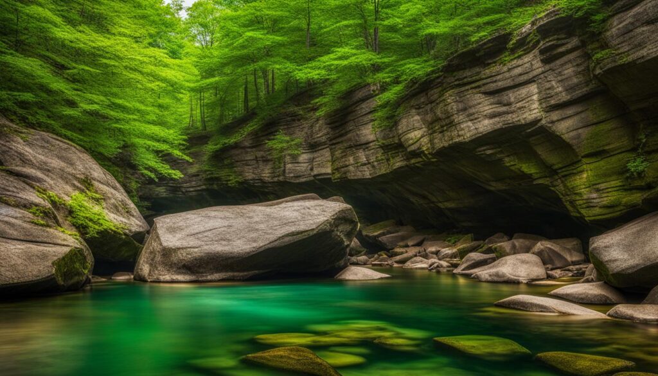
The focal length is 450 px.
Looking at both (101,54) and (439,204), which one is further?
(439,204)

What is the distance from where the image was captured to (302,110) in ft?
83.7

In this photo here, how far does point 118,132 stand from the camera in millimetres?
17438

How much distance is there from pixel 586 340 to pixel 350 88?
17812mm

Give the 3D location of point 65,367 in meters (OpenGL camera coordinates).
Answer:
(-2.36, -1.61, -4.07)

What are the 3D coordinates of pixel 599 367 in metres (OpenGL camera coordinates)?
(2.34, -1.55, -3.93)

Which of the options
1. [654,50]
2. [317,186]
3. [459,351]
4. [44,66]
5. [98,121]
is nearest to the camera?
[459,351]

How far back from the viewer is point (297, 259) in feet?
40.5

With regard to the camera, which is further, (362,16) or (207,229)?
(362,16)

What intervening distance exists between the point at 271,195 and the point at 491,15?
15.8 metres

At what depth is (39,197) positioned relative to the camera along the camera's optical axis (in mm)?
9398

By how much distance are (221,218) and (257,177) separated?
15.2 metres

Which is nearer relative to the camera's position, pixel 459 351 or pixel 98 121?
pixel 459 351

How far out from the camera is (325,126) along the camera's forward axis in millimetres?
23312

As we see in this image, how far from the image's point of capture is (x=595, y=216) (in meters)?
12.5

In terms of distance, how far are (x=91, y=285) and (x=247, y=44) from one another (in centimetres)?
1771

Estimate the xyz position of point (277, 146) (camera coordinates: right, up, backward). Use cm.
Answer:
(-281, 226, -2495)

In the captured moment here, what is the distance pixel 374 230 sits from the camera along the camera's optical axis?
952 inches

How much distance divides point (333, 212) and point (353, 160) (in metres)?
9.77

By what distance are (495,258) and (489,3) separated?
8982 mm

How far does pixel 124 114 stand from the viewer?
51.6ft

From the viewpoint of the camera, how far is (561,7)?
39.2 ft

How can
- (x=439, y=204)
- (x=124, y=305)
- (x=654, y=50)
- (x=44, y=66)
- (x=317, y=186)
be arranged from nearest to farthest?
(x=124, y=305) → (x=654, y=50) → (x=44, y=66) → (x=439, y=204) → (x=317, y=186)
